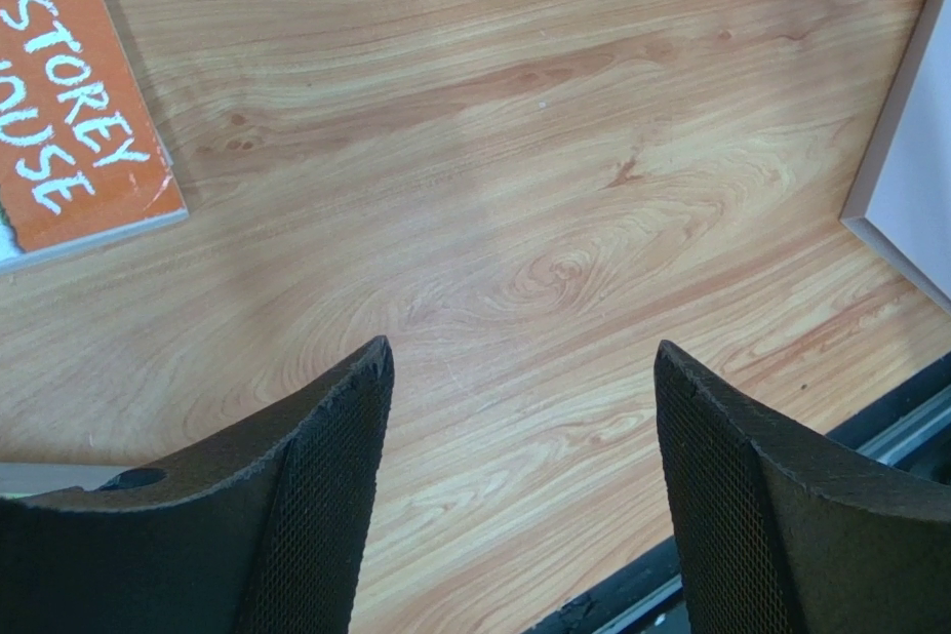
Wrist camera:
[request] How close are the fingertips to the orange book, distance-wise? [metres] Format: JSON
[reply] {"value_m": 0.191}
